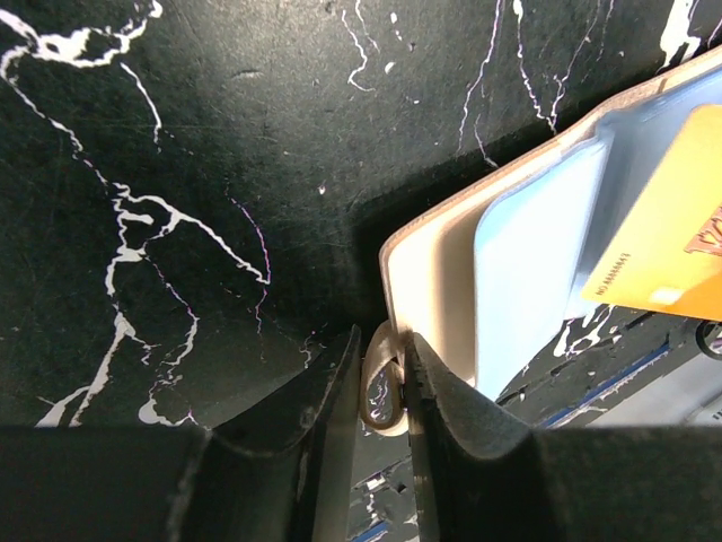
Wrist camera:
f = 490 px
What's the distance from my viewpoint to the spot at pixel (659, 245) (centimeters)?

~14.6 cm

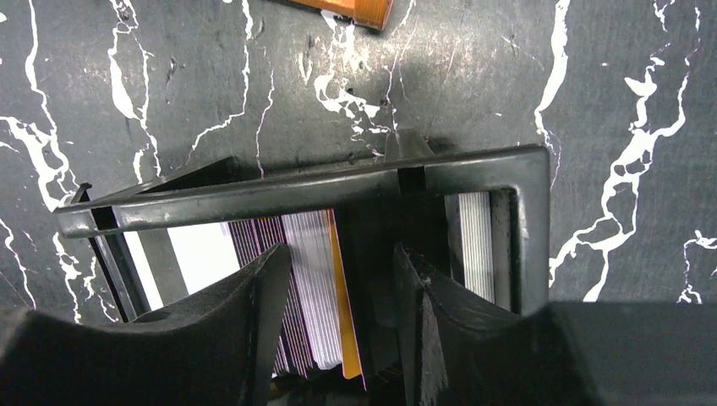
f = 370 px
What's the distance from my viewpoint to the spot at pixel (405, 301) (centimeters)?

~11.1 cm

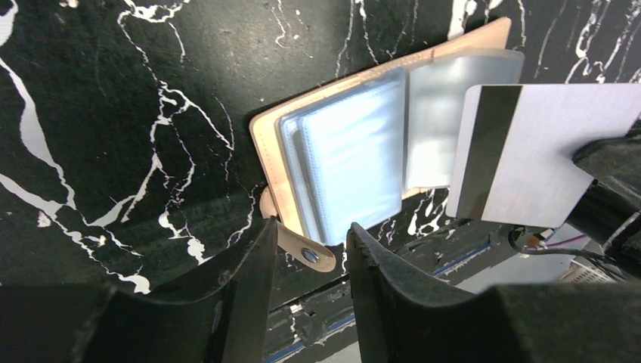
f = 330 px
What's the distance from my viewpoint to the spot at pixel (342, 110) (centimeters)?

~15.3 cm

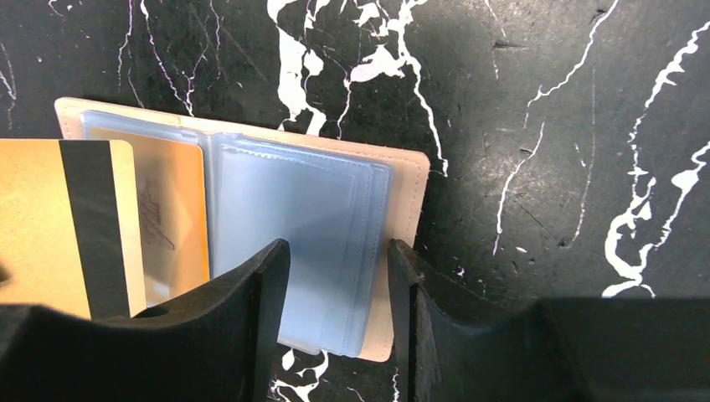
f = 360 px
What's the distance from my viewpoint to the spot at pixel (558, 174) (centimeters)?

~13.0 cm

